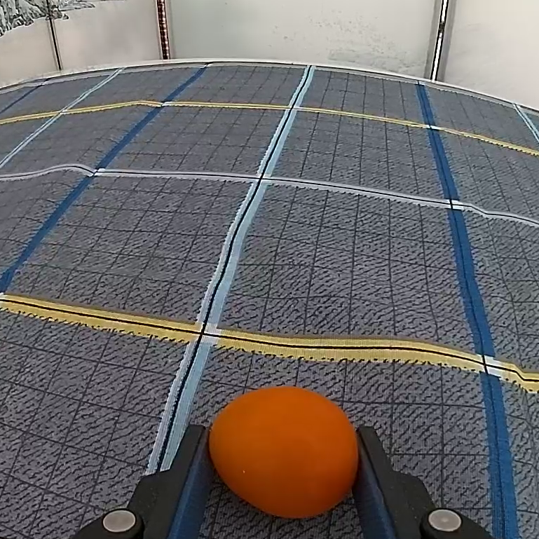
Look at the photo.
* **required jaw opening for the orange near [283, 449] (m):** 0.037
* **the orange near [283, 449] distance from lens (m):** 0.096
